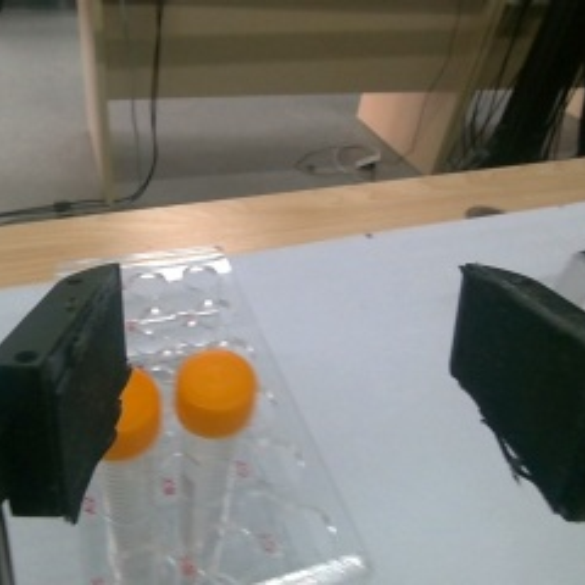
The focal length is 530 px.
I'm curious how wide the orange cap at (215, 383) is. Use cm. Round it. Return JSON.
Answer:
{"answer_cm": 2}
